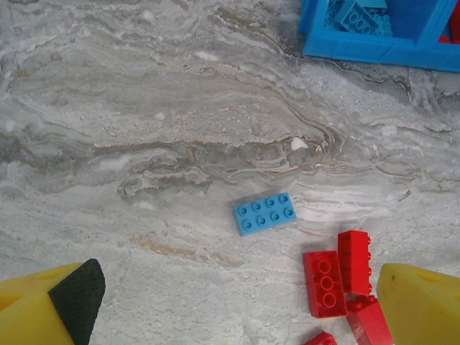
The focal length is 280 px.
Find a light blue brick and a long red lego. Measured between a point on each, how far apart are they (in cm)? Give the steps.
Light blue brick: at (269, 212), depth ≈ 31.0 cm
Long red lego: at (326, 297), depth ≈ 28.4 cm
Difference in the image plane ≈ 10.0 cm
Depth difference = 31.0 - 28.4 = 2.6 cm
Straight-line distance = √(difference in the image plane² + depth difference²) = √(10.0² + 2.6²) = 10.3 cm
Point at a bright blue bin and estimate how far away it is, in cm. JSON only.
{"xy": [419, 21], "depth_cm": 35.9}
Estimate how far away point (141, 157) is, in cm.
33.8
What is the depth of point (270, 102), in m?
0.381
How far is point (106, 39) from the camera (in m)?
0.392
